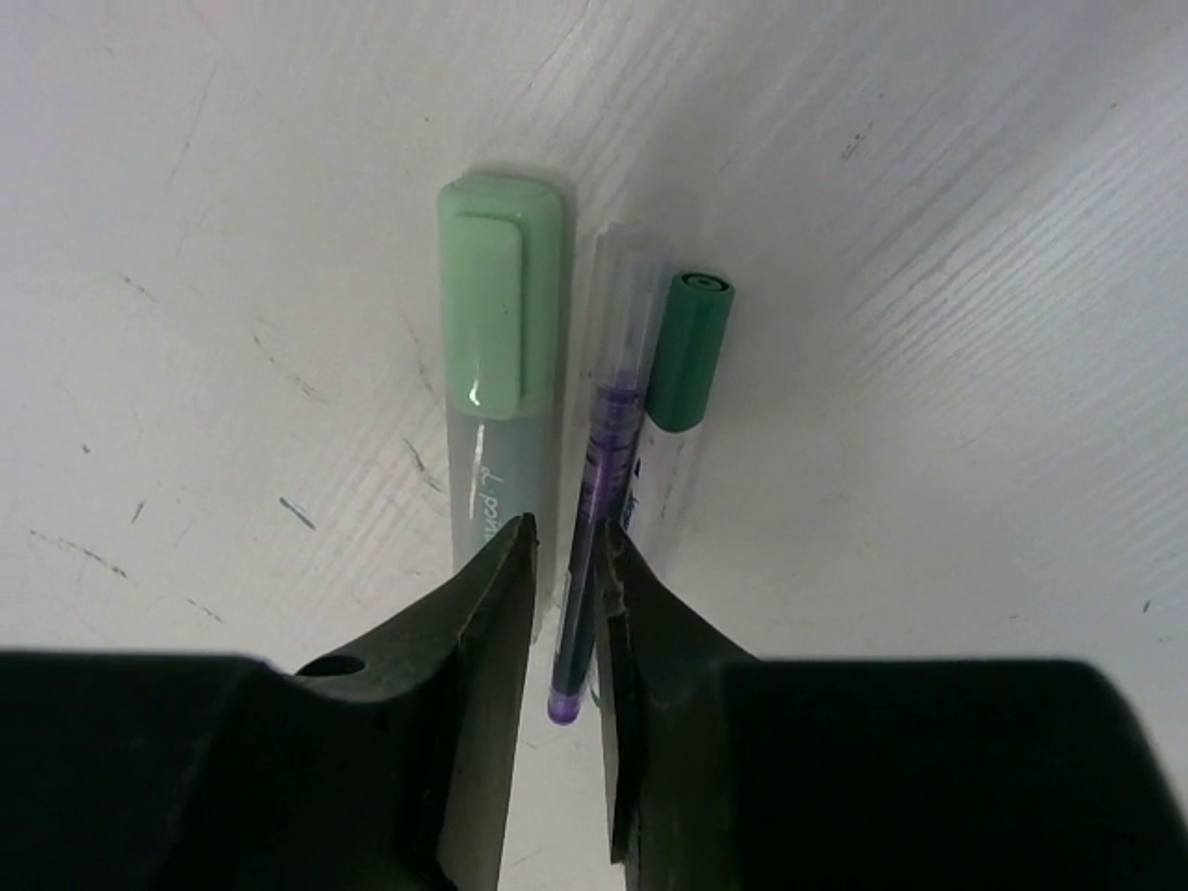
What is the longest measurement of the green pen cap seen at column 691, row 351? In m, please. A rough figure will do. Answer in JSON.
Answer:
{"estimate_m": 0.03}
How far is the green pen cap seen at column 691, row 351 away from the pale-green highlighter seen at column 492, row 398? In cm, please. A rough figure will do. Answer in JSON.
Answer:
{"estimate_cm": 4}
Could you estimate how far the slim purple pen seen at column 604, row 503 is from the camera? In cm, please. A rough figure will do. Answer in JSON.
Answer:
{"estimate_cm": 17}
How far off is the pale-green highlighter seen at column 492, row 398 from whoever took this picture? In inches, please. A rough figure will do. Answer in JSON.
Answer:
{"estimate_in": 6}
